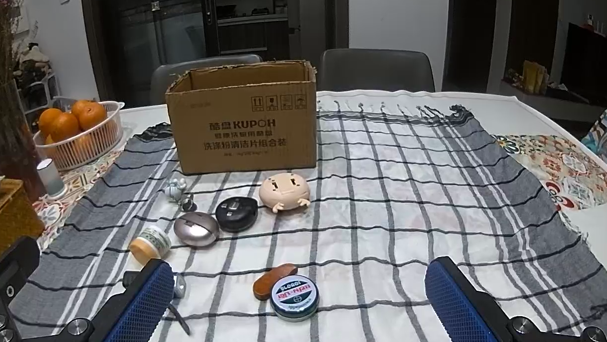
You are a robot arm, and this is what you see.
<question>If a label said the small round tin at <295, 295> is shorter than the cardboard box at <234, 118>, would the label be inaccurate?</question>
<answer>no</answer>
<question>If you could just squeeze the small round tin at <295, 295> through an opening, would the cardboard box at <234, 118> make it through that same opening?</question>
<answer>no</answer>
